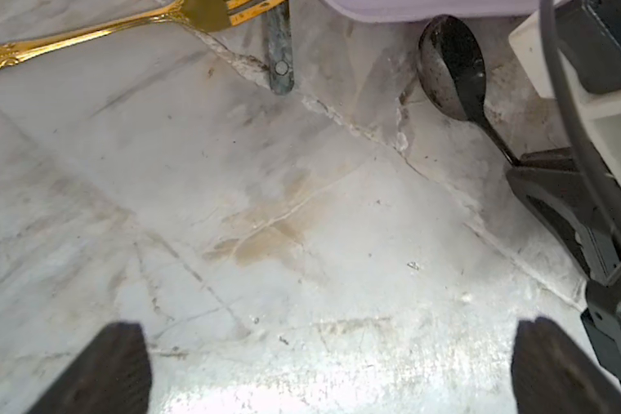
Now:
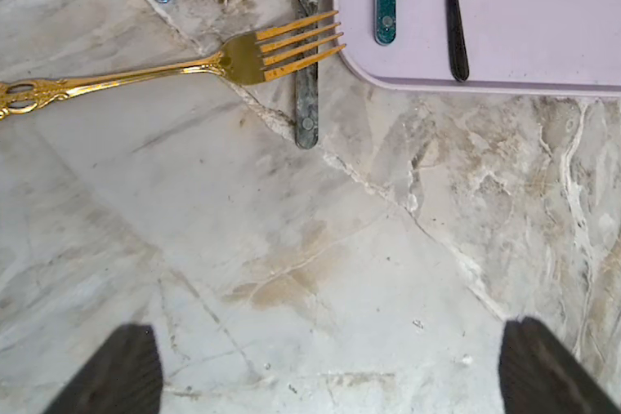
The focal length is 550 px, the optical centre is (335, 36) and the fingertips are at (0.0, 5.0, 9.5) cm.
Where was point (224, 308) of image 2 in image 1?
[206, 266]
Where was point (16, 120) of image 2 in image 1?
out of view
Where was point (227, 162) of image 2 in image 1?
[198, 116]
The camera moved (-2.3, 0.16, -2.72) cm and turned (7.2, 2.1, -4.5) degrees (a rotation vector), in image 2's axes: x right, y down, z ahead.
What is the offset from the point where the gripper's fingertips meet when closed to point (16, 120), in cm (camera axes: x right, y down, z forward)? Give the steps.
Same point in image 1: out of view, so can't triangulate
Estimated depth ≈ 25.9 cm
Right of the camera ≈ -15.0 cm
Down from the camera ≈ 3.7 cm
Offset = (right, down, depth) - fingertips = (-15.0, 3.7, 25.9) - (0.0, 5.0, 9.5) = (-15.0, -1.3, 16.4) cm
Between the fingers? no
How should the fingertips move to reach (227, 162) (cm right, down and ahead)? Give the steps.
Same point in image 1: (198, 116)
Lens distortion: small
Without the rotation = (198, 116) rotated by (-7.2, -2.1, 4.5) degrees = (164, 177)
Shift in x = 164 - 227 = -63 px
Pixels from centre = 164 - 335 = -171 px
Depth = (focal length × move right - pixels from centre × move ahead) / shift = (550 × (-2.3) - (-171) × (-2.72)) / (-63) = (-1265 - 465.12) / (-63) = -1730.12 / (-63) = 27.5 cm
Right of the camera ≈ -5.4 cm
Down from the camera ≈ 5.9 cm
Offset = (right, down, depth) - fingertips = (-5.4, 5.9, 27.5) - (0.0, 5.0, 9.5) = (-5.4, 0.9, 18.0) cm
Between the fingers? no
